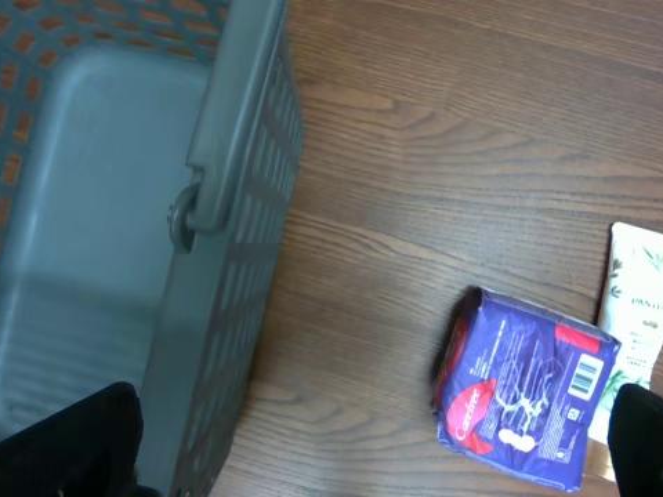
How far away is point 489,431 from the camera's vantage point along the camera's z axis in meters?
0.338

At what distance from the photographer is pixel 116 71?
43.6 cm

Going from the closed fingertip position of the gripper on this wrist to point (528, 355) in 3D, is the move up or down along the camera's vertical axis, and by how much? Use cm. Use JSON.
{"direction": "down", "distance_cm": 4.9}

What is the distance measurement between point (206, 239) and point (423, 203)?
293mm

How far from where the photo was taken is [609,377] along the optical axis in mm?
333

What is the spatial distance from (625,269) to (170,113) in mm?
433

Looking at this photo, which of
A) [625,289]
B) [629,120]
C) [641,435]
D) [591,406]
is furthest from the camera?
[629,120]

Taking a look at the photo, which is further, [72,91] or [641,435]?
[72,91]

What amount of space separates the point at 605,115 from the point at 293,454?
0.424 m

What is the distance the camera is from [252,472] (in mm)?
419

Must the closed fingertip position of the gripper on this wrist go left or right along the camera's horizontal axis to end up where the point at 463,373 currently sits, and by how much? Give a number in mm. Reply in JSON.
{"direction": "right", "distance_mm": 97}

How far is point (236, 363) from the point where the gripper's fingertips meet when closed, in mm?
228

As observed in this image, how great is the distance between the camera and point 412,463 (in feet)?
1.316

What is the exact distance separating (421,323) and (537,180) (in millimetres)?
169

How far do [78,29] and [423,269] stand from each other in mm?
361

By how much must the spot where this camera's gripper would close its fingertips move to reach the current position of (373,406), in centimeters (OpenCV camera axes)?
(3.2, 11.0, 31.2)

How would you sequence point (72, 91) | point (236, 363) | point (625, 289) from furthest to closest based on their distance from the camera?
point (72, 91) → point (625, 289) → point (236, 363)

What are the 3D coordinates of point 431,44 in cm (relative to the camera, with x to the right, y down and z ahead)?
(9.4, -19.1, 41.3)

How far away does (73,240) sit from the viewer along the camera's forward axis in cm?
43.8

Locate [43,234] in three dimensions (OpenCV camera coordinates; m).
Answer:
(-0.268, -0.013, 0.441)

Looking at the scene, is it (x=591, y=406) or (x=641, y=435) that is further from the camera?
(x=591, y=406)

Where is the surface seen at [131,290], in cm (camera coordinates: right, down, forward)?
(-18.3, 3.9, 43.0)

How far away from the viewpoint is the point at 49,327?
438mm

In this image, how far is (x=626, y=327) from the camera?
0.352m

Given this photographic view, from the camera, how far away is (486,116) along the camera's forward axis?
404mm

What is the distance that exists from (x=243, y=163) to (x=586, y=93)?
380mm

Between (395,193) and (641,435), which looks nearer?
(641,435)
